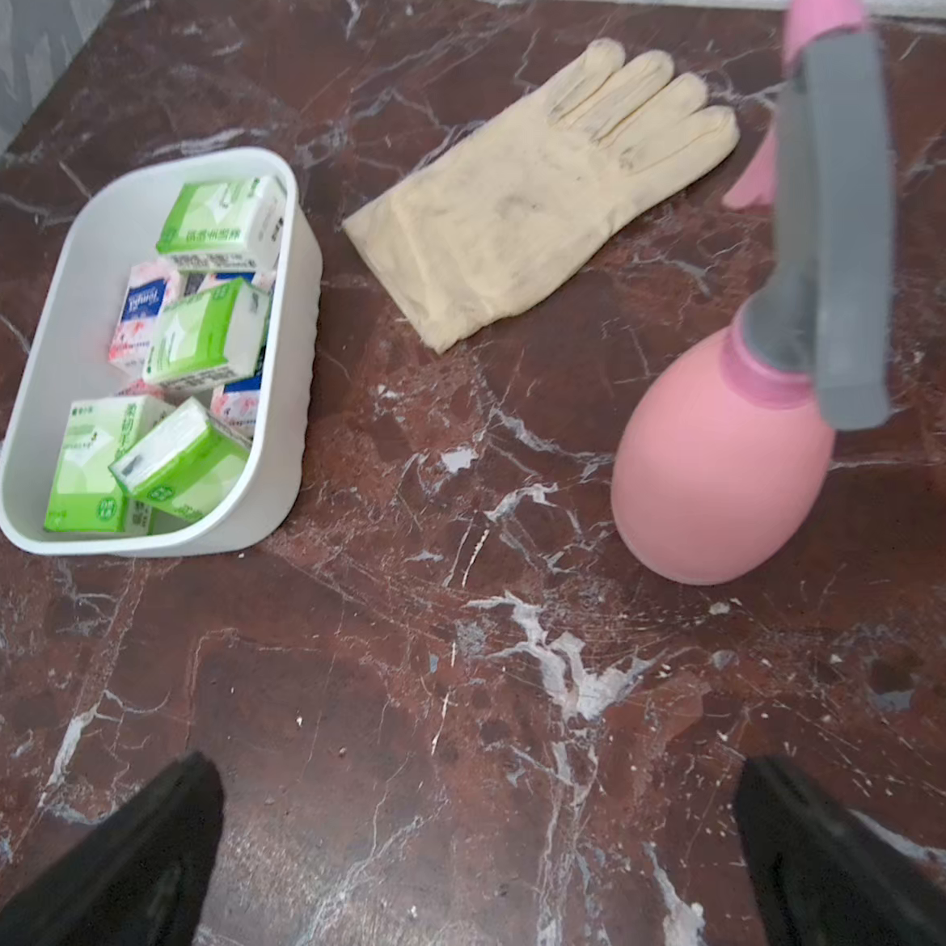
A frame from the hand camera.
Does pushing the gripper 100 mm ahead make its fingertips overshoot the cream glove? (yes/no)
no
Is the cream glove located up or down from the pink spray bottle, as seen in the picture?
up
In the photo, is the pink spray bottle further right or further left than the cream glove?
right
If the gripper picked up the pink spray bottle, would it bring it closer to the camera or farther from the camera to place it at the cream glove?
farther
